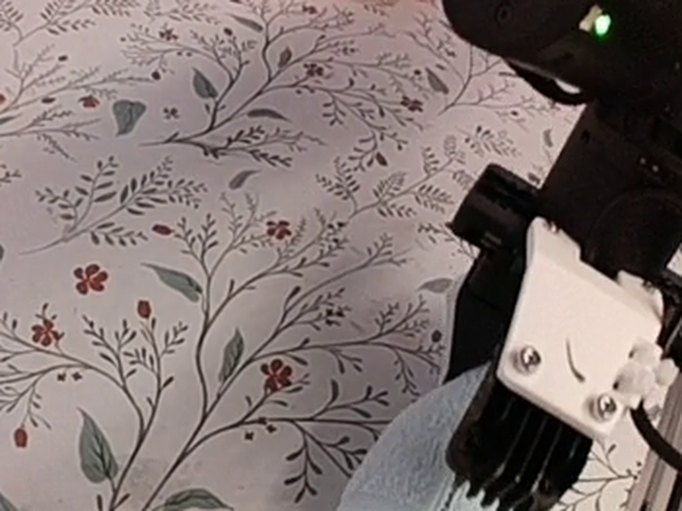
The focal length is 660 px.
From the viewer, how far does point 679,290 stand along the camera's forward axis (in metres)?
0.227

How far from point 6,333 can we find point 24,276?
3.1 centimetres

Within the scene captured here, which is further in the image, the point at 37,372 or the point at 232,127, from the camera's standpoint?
the point at 232,127

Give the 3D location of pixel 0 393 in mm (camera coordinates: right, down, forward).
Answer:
(-136, 56, 237)

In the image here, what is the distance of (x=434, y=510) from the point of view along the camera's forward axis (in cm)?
20.0

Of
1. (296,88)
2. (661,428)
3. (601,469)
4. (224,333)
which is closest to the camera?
(224,333)

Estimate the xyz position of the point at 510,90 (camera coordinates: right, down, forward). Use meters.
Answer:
(0.147, -0.142, 0.549)

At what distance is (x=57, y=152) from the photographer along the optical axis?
1.076 ft

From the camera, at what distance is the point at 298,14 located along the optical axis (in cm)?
50.7

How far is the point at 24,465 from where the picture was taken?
22.3 cm

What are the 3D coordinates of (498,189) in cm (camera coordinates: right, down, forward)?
(5.9, -2.5, 24.3)

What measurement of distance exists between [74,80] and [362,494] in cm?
29.7

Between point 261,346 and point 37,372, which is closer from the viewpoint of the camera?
point 37,372

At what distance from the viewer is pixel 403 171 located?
0.418m

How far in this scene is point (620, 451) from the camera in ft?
1.093

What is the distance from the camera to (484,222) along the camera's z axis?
0.226 m

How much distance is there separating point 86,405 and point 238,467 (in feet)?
0.219

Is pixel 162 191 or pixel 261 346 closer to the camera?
pixel 261 346

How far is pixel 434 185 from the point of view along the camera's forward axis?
0.419 meters

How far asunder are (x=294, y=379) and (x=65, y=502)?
0.377 ft

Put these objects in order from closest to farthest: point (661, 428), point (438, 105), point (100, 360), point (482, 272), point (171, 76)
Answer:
point (482, 272) → point (100, 360) → point (661, 428) → point (171, 76) → point (438, 105)

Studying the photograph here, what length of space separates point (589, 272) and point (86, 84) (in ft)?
1.015

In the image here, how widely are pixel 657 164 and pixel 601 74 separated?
0.051 metres
